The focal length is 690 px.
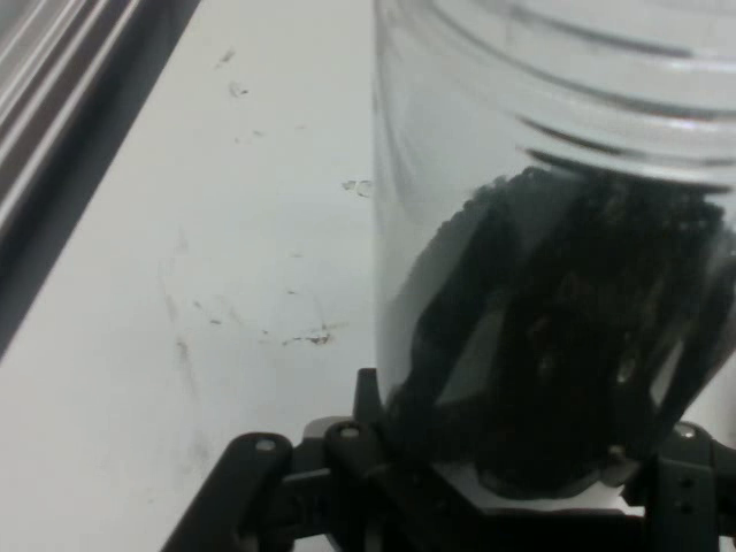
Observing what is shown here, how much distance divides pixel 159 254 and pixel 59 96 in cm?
27.8

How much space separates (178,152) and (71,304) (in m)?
0.11

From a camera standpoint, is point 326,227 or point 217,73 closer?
point 326,227

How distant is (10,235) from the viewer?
0.52 m

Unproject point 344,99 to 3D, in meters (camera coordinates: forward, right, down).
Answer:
(0.422, -0.015, -0.107)

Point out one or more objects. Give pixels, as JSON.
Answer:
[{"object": "jar", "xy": [552, 252]}]

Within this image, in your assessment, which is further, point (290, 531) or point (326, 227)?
point (326, 227)

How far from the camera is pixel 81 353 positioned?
334mm

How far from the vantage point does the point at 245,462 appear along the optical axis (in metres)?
0.12

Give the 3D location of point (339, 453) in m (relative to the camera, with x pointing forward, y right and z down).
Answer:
(0.125, -0.005, 0.032)

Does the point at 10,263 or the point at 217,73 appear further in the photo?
the point at 10,263

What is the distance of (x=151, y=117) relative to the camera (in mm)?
434

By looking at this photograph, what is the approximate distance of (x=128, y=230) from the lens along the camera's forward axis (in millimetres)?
379

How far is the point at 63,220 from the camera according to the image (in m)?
0.57

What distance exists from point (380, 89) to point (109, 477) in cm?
24.8

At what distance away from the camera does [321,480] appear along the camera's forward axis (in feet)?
0.42

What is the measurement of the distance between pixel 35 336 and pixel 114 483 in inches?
3.77

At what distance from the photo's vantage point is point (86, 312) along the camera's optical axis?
1.144 ft
